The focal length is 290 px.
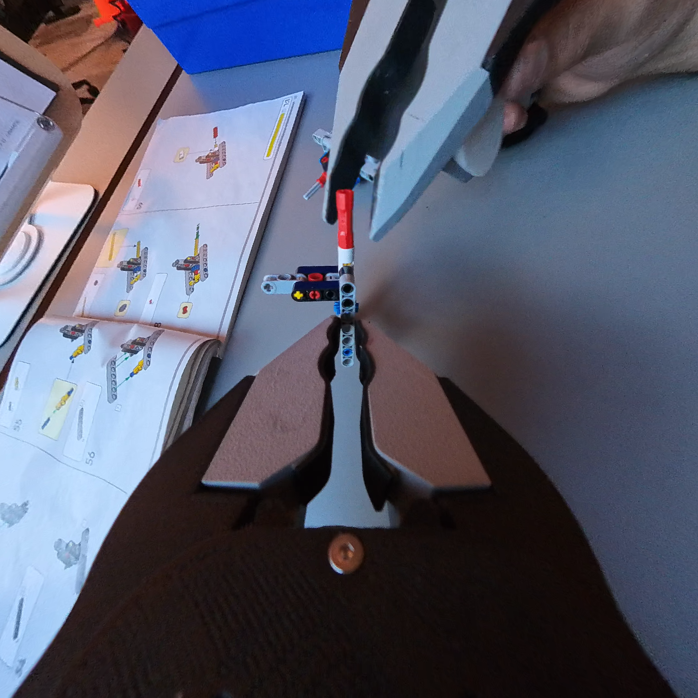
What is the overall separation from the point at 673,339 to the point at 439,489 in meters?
0.162

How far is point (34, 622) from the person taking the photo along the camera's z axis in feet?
0.639

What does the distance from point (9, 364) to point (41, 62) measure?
30.7 centimetres

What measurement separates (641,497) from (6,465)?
424mm

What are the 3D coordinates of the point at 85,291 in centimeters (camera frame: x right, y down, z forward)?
(-26.4, -5.7, 29.3)

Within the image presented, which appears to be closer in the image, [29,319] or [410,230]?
[410,230]

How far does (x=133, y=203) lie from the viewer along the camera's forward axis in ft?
1.039

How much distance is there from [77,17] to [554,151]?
462.9cm

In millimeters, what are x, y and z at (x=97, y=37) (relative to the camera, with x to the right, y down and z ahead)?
(-2044, -2535, 2381)

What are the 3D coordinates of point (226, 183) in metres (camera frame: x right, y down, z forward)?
(-0.118, -0.159, 0.280)

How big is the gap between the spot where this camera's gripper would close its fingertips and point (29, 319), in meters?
0.388

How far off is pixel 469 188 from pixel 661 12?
0.330ft

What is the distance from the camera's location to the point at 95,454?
0.209 meters

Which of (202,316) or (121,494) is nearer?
(121,494)

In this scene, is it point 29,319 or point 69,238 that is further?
point 69,238

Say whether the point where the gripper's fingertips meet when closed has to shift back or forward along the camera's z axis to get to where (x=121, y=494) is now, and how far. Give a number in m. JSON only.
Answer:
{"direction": "forward", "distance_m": 0.043}

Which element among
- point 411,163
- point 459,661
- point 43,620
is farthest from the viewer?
point 43,620

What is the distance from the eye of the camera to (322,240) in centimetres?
22.8

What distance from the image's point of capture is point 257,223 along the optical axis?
0.814ft

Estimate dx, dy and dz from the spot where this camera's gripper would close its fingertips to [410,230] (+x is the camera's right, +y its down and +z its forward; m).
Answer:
(0.044, -0.069, 0.054)

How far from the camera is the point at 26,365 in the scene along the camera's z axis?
0.824ft

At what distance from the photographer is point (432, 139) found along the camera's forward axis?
10.8cm

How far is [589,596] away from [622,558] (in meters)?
0.118

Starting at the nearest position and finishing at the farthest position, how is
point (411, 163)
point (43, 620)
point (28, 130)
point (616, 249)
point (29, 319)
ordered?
point (411, 163), point (616, 249), point (43, 620), point (28, 130), point (29, 319)

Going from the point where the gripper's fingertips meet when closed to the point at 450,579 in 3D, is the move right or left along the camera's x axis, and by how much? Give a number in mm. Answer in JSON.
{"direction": "right", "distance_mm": 16}

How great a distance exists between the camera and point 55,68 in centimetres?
29.8

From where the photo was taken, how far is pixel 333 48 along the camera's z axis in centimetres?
29.6
